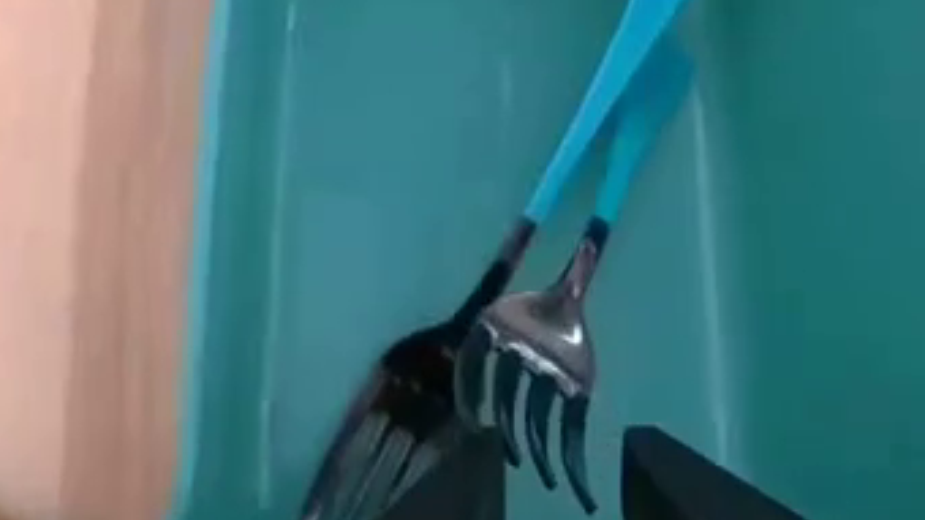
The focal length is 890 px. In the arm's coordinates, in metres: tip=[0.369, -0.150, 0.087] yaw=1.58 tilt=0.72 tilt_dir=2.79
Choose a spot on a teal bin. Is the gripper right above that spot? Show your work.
Teal bin: at (820, 300)
Spot straight below the gripper: (419, 513)
Gap right in the picture: about 0.088 m
Gap up in the picture: about 0.049 m
Picture right, in the arm's axes = (cos(yaw), sin(yaw)) = (cos(1.58), sin(1.58)) = (-0.009, 1.000)
Picture up, in the arm's axes = (-sin(yaw), cos(yaw)) = (-1.000, -0.009)
Move = gap right * picture right + gap up * picture up = 0.088 * (-0.009, 1.000) + 0.049 * (-1.000, -0.009) = (-0.050, 0.088) m
New position = tip + move = (0.369, -0.150) + (-0.050, 0.088) = (0.319, -0.062) m
Length of the move = sqrt((-0.050)^2 + 0.088^2) = 0.101 m
Lined up (within 0.02 m)? 0.101 >= 0.02, so no
